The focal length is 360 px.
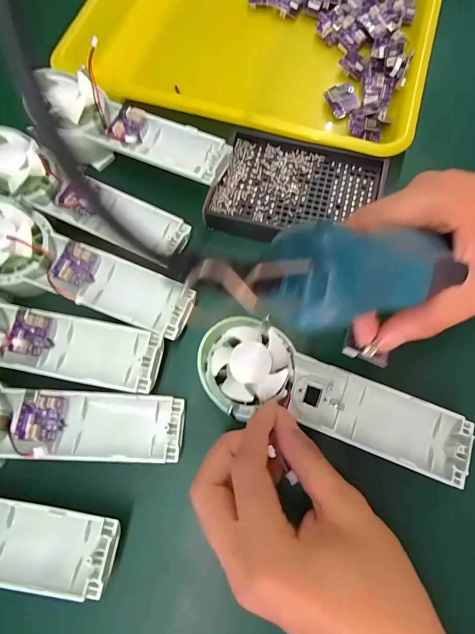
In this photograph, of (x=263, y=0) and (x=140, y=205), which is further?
(x=263, y=0)

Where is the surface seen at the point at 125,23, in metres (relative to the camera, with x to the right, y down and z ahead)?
(-0.113, -0.300, 0.364)

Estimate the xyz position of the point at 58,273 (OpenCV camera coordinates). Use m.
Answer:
(-0.133, -0.033, 0.273)

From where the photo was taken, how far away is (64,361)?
266 millimetres

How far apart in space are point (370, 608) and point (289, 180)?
284 mm

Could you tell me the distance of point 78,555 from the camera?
0.752 ft

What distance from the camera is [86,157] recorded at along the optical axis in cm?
32.6

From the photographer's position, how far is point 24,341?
0.256 metres

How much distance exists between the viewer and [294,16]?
0.370m

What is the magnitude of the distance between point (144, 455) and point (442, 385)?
22.0 centimetres

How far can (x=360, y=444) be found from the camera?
224 mm

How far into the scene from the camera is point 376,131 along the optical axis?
31.5cm

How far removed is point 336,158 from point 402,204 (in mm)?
161

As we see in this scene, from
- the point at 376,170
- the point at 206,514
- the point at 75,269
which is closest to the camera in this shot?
the point at 206,514

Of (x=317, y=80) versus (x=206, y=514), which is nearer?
(x=206, y=514)

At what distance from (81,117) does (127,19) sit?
0.476 feet

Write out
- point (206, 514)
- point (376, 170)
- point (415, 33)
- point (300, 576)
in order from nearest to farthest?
1. point (300, 576)
2. point (206, 514)
3. point (376, 170)
4. point (415, 33)

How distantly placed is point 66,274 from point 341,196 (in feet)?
0.740

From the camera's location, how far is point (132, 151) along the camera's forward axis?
292mm

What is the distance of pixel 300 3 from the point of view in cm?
36.6

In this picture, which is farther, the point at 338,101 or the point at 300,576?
the point at 338,101

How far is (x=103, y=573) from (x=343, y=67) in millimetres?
452

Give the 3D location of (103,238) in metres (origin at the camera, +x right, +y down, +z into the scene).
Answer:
(-0.105, -0.062, 0.287)
